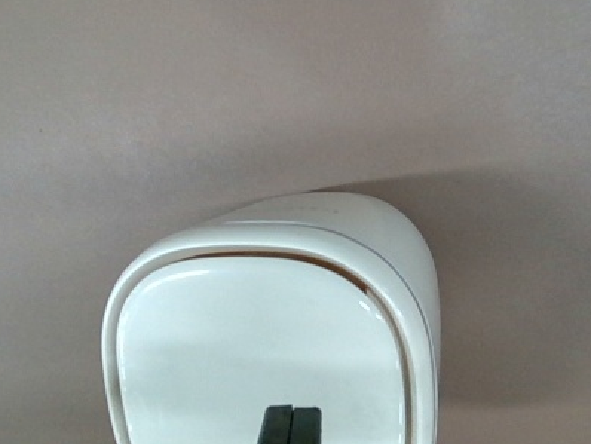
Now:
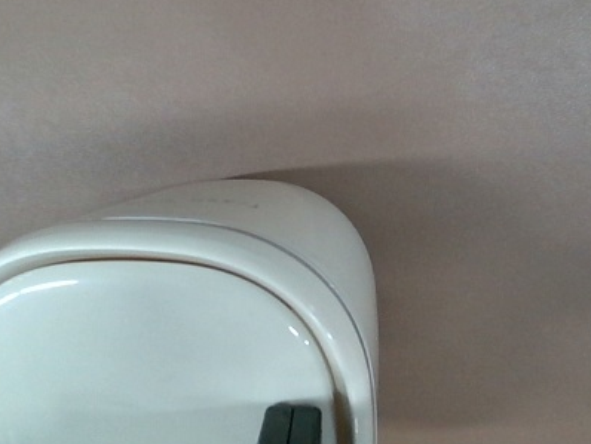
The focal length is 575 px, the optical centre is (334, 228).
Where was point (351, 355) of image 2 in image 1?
[419, 324]
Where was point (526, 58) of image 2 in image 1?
[565, 79]
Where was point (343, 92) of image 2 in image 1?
[406, 116]
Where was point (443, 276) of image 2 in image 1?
[497, 272]
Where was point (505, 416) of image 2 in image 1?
[559, 397]
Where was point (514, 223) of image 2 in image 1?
[560, 223]
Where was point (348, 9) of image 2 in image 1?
[408, 46]
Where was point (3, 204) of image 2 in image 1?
[124, 219]
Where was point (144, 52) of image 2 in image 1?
[238, 90]
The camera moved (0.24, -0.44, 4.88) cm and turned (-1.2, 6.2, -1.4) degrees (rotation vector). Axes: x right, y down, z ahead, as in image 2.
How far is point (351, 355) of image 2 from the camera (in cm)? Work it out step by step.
Match in image 1: (419, 324)
Lens distortion: small
Corrected for the turn = (419, 324) rotated by (1.2, -6.2, 1.4) degrees = (354, 312)
Parallax in y = 312 − 355 = -43 px
Pixels from centre = 312 − 228 = 84 px
Depth = (focal length × move down − pixels from centre × move ahead) / parallax = (575 × (-0.44) − 84 × 4.88) / (-43) = (-253 − 409.92) / (-43) = -662.92 / (-43) = 15.4 cm
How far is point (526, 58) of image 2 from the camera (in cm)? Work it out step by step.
Match in image 1: (565, 79)
Lens distortion: small
Corrected for the turn = (565, 79) rotated by (1.2, -6.2, 1.4) degrees = (500, 77)
Parallax in x = 500 − 526 = -26 px
Pixels from centre = 500 − 334 = 166 px
Depth = (focal length × move right − pixels from centre × move ahead) / parallax = (575 × 0.24 − 166 × 4.88) / (-26) = (138 − 810.08) / (-26) = -672.08 / (-26) = 25.8 cm
